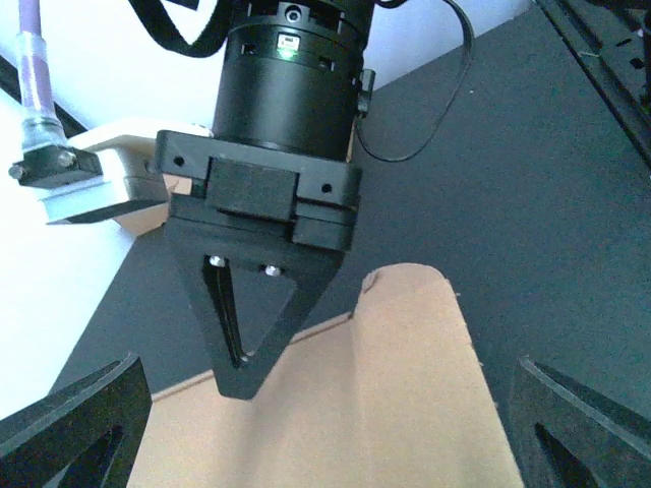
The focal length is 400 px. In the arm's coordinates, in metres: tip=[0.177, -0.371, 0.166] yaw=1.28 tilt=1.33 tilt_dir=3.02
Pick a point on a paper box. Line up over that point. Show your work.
Paper box: pixel (356, 437)
Going straight down, the gripper lands: below the image
Offset right in the image ≈ -0.048 m
Offset up in the image ≈ 0.031 m
Image right, in the arm's axes = (cos(yaw), sin(yaw)) = (cos(1.28), sin(1.28)) = (0.287, 0.958)
Image up, in the arm's axes = (-sin(yaw), cos(yaw)) = (-0.958, 0.287)
Move = offset right × image right + offset up × image up = -0.048 × (0.287, 0.958) + 0.031 × (-0.958, 0.287) = (-0.043, -0.037) m
New position = tip + move = (0.177, -0.371) + (-0.043, -0.037) = (0.134, -0.408) m
Length of the move = √((-0.043)² + (-0.037)²) = 0.057 m
Lined up already (within 0.02 m)? 0.057 ≥ 0.02, so no
